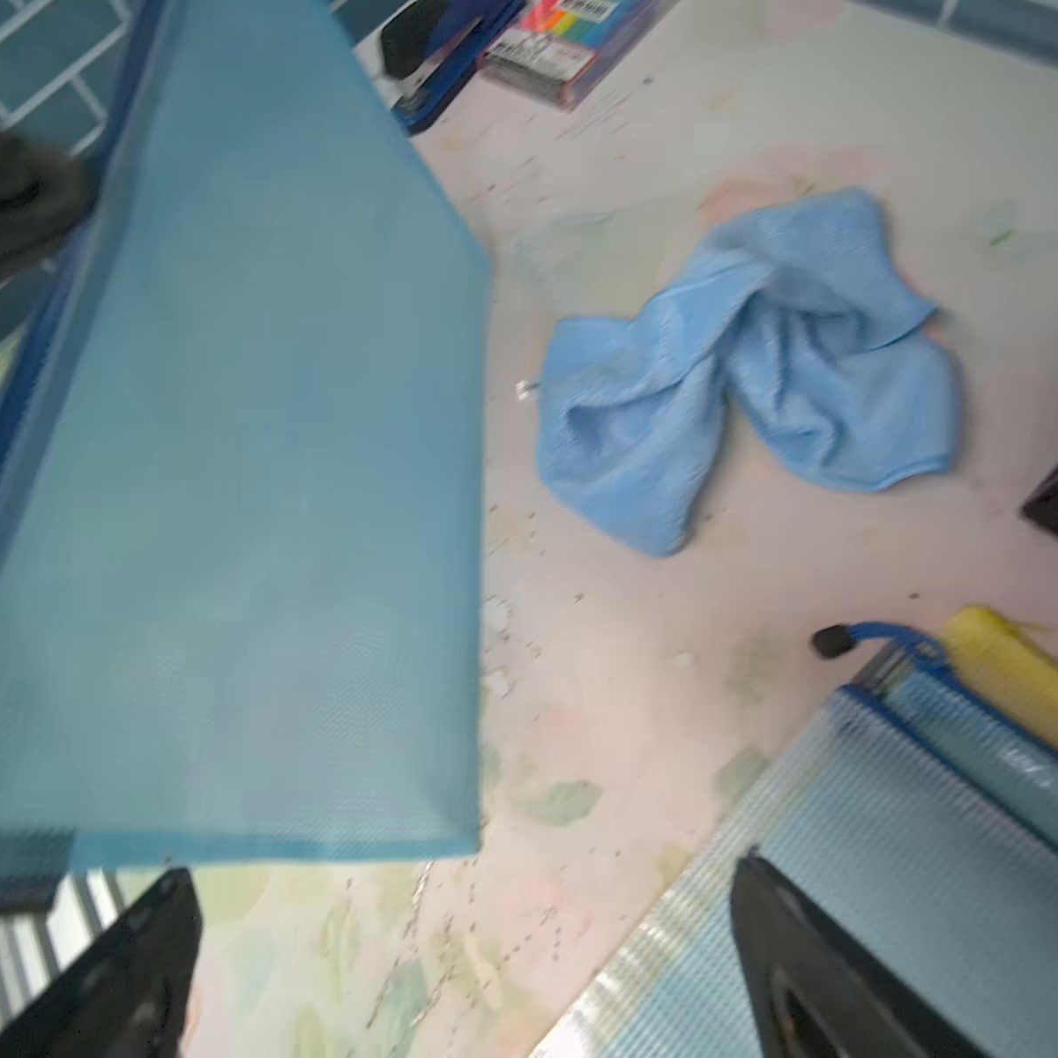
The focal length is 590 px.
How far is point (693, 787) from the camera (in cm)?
27.3
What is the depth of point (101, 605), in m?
0.151
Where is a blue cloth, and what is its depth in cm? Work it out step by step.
Location: (784, 321)
Endpoints: (538, 436), (928, 317)
Span in the image = √((928 - 538)² + (436 - 317)²) = 408 px
Actual span ≈ 21.2 cm
Depth = focal length × actual span / span in the image = 590 × 21.2 / 408 = 30.7 cm
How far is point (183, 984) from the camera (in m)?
0.089
